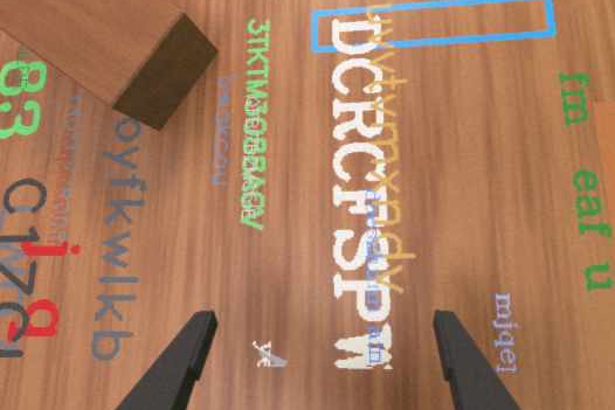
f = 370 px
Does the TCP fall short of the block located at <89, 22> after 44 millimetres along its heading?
yes
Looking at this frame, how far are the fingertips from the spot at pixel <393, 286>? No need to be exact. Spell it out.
forty-nine millimetres
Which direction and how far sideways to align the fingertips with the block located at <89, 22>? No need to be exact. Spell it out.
one hundred nine millimetres to the left
